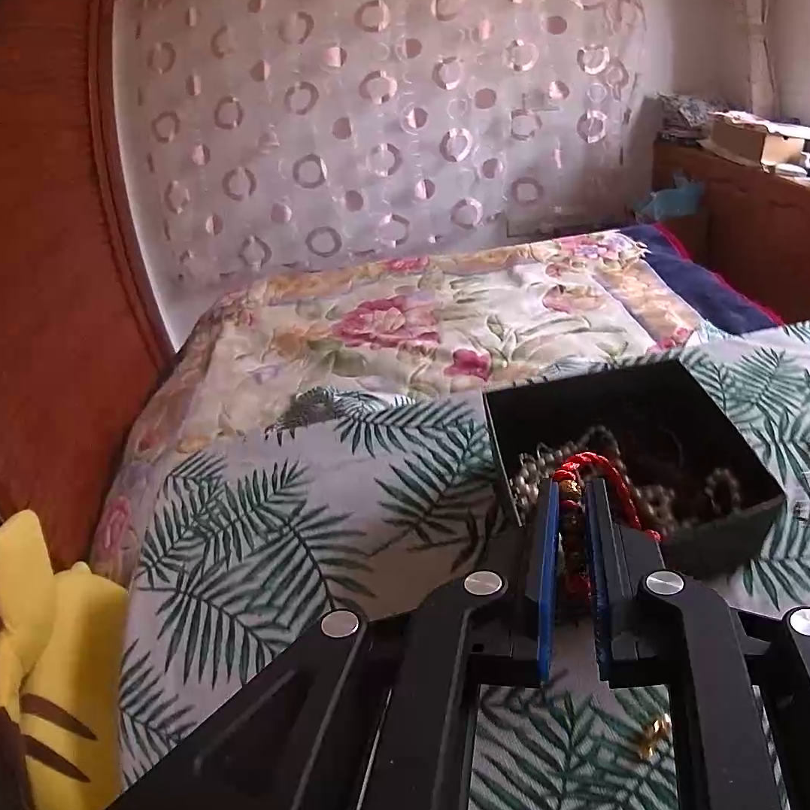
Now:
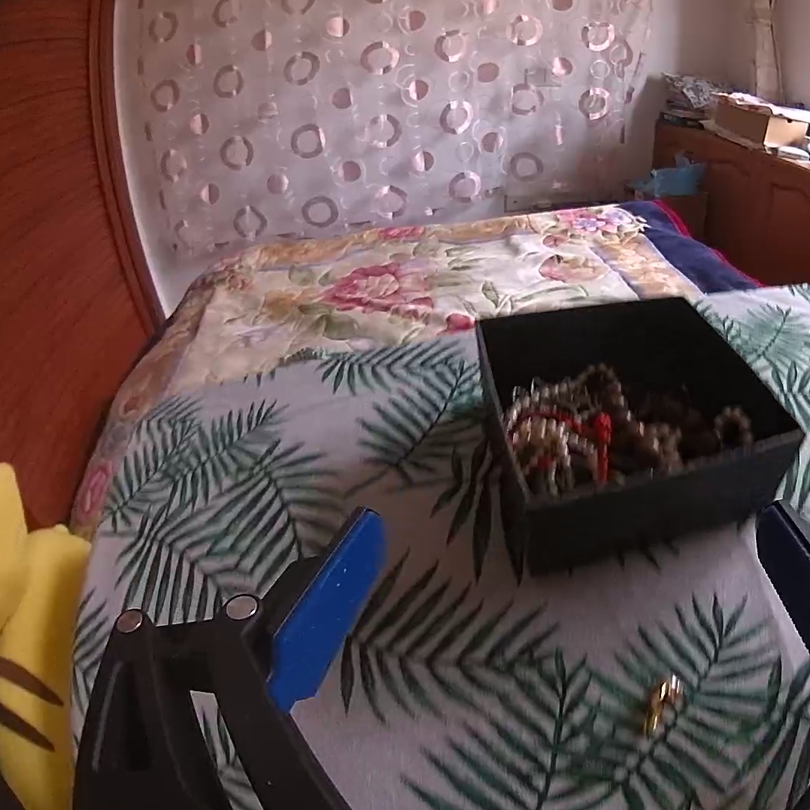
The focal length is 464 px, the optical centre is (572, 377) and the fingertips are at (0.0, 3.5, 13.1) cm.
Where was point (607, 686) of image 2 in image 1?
[609, 721]
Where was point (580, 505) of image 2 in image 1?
[582, 571]
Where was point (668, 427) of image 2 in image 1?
[662, 489]
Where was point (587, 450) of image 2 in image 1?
[589, 512]
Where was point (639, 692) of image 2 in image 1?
[637, 726]
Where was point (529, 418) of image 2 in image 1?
[536, 483]
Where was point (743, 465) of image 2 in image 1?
[730, 528]
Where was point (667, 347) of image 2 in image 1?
[662, 408]
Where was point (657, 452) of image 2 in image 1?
[653, 515]
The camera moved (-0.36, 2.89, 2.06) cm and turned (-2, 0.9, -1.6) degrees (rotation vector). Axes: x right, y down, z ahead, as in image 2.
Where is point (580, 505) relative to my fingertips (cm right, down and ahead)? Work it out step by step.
Same point in image 1: (582, 571)
Lens distortion: too large to triangulate
Depth ≈ 15.9 cm
Right of the camera = (x - centre x) * depth / focal length = (580 - 572) * 15.9 / 464 = 0.3 cm
Down from the camera = (y - centre y) * depth / focal length = (505 - 377) * 15.9 / 464 = 4.4 cm
Offset = (right, down, depth) - fingertips = (0.3, 4.4, 15.9) - (0.0, 3.5, 13.1) = (0.3, 0.9, 2.8) cm
Between the fingers? no
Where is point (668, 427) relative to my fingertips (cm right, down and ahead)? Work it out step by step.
Same point in image 1: (662, 489)
Lens distortion: small
With the camera's turn undone = (662, 489) rotated by (2, -0.9, 1.6) degrees = (651, 474)
Shift in y = 474 - 427 = 47 px
Pixels from centre = 474 - 377 = 97 px
Depth = (focal length * move down - pixels from centre * move ahead) / shift = (464 * 2.89 - 97 * 2.06) / 47 = (1340.96 - 199.82) / 47 = 1141.14 / 47 = 24.3 cm
Right of the camera = (x - centre x) * depth / focal length = (668 - 572) * 24.3 / 464 = 5.0 cm
Down from the camera = (y - centre y) * depth / focal length = (427 - 377) * 24.3 / 464 = 2.6 cm
Offset = (right, down, depth) - fingertips = (5.0, 2.6, 24.3) - (0.0, 3.5, 13.1) = (5.0, -0.9, 11.2) cm
Between the fingers? no
